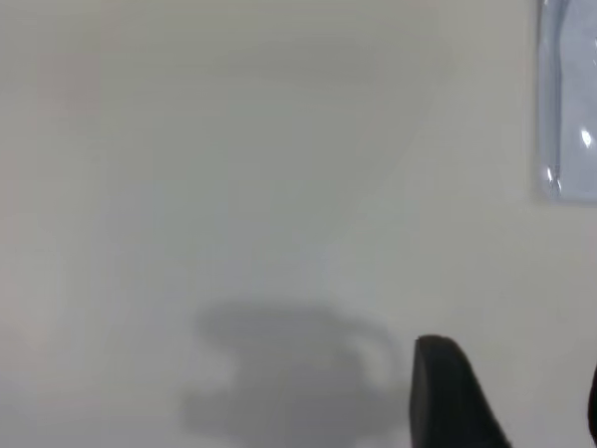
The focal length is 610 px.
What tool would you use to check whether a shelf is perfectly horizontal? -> A spirit level
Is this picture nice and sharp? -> No, it's rather soft and blurry.
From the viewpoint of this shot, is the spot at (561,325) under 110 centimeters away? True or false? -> true
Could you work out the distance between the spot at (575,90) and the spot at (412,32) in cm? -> 13 centimeters
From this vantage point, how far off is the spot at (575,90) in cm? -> 47 centimeters
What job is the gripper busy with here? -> It's hovering over a pale, mostly bare surface, and no clear task can be made out.
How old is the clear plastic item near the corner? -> The photo doesn't show how old it is.
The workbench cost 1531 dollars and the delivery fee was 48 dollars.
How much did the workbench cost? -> The workbench cost 1531 dollars.
